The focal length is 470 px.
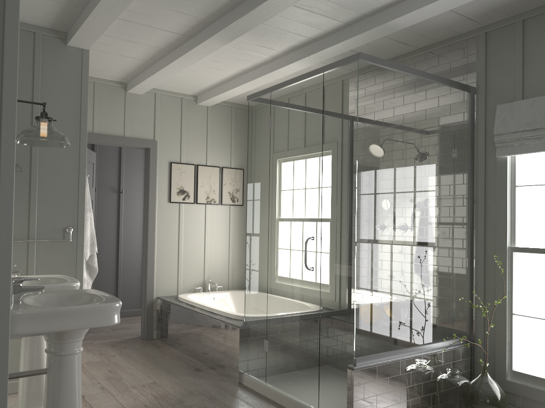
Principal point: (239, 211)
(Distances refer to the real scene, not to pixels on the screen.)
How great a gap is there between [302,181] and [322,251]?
522mm

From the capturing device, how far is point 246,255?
385cm

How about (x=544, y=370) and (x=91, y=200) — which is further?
(x=91, y=200)

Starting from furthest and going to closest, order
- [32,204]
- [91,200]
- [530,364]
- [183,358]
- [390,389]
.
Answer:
[91,200] > [183,358] > [32,204] > [530,364] > [390,389]

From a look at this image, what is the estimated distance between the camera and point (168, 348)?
4828mm

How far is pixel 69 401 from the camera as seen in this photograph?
7.71ft

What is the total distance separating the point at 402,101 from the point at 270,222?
1266 mm

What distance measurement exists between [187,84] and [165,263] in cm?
198

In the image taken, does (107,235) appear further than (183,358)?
Yes

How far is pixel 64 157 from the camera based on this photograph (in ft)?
12.2

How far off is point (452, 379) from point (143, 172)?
470cm

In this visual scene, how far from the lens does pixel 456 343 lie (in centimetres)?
337

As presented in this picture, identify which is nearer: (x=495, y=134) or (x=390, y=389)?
(x=390, y=389)

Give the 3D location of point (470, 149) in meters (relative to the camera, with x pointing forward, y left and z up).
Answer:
(3.49, -1.72, 0.46)

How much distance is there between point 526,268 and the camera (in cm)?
317

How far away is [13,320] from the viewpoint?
2057 mm

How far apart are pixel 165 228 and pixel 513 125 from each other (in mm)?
3499

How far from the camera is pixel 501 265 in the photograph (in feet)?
10.8

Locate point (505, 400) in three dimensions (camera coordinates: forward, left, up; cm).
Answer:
(307, -173, -123)

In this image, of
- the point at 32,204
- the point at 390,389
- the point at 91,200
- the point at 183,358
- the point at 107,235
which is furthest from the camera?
the point at 107,235

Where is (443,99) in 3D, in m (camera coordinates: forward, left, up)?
(3.34, -1.45, 0.80)

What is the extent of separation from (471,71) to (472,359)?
2137 mm

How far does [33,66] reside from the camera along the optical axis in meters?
3.60
